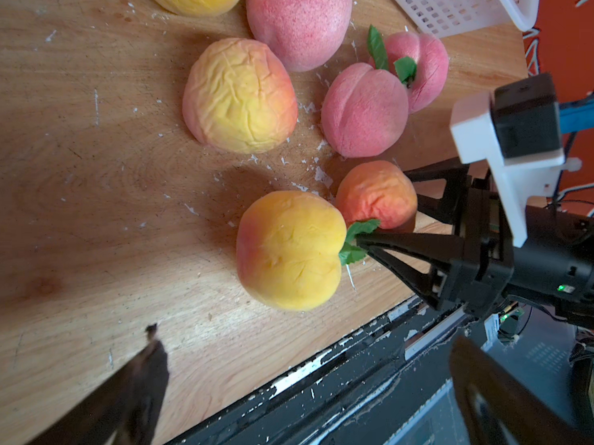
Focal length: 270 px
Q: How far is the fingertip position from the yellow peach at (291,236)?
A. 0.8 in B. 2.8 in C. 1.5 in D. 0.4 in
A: B.
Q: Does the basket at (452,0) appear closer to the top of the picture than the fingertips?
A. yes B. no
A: A.
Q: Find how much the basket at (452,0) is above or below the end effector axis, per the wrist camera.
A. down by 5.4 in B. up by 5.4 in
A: B.
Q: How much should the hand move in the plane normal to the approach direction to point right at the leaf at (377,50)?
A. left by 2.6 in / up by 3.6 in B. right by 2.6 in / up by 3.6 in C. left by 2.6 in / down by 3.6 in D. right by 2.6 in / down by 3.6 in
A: B.
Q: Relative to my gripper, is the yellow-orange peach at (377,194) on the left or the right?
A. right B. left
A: A.
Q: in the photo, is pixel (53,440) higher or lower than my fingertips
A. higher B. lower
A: B.
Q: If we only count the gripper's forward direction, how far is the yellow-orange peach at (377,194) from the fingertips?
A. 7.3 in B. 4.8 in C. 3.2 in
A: B.
